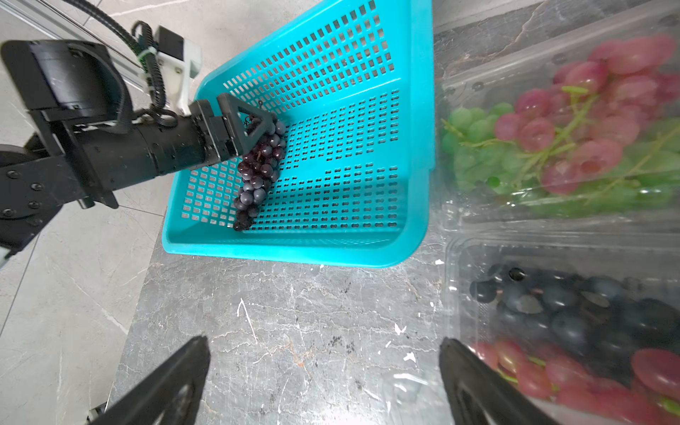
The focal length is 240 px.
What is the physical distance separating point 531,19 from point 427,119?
20.3 cm

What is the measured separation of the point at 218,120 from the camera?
0.876ft

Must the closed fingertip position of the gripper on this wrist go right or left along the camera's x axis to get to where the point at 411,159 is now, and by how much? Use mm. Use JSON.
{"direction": "right", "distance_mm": 58}

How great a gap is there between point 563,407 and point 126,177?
37.0cm

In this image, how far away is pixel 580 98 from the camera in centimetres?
15.1

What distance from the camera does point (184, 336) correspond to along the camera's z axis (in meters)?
0.419

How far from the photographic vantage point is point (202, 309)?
412mm

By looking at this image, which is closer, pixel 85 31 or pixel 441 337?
pixel 441 337

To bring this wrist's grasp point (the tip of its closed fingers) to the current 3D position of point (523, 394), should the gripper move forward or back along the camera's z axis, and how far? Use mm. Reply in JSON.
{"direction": "back", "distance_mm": 29}

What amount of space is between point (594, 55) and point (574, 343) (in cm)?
17.5

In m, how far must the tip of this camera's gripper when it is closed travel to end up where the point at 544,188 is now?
0.165

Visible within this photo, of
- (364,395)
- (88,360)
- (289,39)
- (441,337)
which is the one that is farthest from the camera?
(88,360)

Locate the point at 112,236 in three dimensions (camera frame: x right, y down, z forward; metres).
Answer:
(-0.494, 0.050, 0.549)

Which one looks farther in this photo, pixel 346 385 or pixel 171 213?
pixel 171 213

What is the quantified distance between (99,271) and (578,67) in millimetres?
804

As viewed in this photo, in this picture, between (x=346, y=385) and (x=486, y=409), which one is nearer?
(x=486, y=409)

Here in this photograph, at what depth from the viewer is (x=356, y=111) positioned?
12.97 inches

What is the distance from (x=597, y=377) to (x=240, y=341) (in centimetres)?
36.5

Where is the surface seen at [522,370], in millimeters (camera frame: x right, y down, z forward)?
(141, 105, 171)

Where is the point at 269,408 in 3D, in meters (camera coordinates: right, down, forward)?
(-0.072, 0.228, 0.298)

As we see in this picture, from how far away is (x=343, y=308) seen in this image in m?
0.278

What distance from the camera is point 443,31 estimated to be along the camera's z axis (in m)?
0.294

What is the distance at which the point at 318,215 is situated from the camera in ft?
1.034

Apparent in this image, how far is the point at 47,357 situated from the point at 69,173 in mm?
562

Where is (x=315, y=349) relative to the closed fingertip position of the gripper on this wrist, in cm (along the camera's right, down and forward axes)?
(-1.5, 10.2, 18.9)

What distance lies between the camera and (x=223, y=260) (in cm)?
41.3

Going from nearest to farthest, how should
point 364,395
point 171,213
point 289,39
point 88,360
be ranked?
point 364,395, point 289,39, point 171,213, point 88,360
